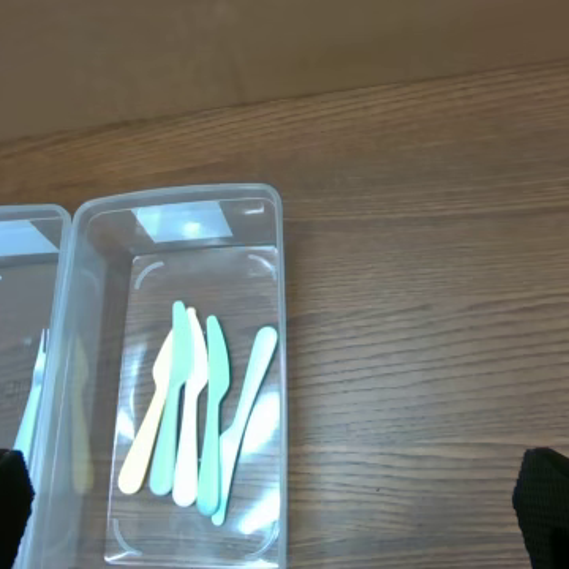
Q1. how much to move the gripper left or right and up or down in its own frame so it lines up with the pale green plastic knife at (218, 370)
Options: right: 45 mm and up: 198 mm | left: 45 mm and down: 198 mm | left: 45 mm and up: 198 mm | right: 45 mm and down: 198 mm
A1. left: 45 mm and down: 198 mm

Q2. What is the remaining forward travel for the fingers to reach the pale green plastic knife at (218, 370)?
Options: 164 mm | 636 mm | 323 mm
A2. 323 mm

